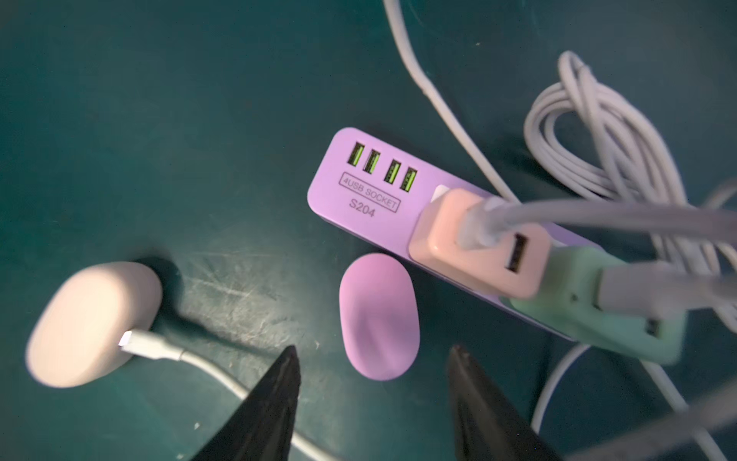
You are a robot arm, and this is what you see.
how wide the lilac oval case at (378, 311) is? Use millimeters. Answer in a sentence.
A grasp on the lilac oval case at (378, 311) requires a jaw opening of about 41 mm.
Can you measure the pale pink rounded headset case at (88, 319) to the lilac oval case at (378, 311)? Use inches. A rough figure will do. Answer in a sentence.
A string stretched from the pale pink rounded headset case at (88, 319) to the lilac oval case at (378, 311) would measure 6 in.
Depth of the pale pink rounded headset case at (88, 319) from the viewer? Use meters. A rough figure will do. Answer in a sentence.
Looking through the camera, the pale pink rounded headset case at (88, 319) is about 0.13 m away.
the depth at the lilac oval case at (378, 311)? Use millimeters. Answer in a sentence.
From the lens, the lilac oval case at (378, 311) is about 133 mm away.
